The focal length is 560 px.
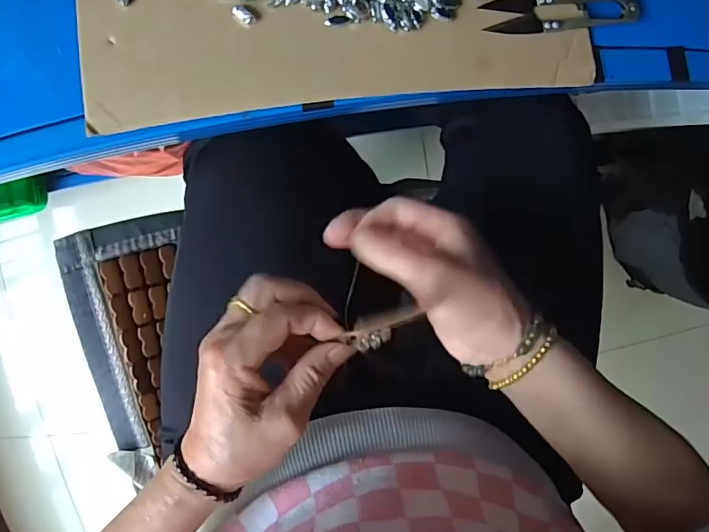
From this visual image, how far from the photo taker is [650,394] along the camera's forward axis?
1.525m

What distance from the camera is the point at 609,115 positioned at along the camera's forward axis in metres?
0.725

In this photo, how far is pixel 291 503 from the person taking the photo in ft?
1.013

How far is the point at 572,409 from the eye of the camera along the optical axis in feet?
0.945

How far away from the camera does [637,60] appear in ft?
0.960

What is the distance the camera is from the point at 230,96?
0.273 meters

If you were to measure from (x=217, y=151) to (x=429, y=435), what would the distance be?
0.269 meters

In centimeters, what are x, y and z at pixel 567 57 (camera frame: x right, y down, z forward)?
(12.5, -11.9, 28.8)

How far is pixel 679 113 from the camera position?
54.9 centimetres

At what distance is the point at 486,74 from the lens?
28.6 centimetres

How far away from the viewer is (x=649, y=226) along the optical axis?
0.745 meters

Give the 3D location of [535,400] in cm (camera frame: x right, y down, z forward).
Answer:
(10.5, 7.5, 30.0)

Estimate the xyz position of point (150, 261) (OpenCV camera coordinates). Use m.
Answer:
(-0.173, -0.004, 0.452)
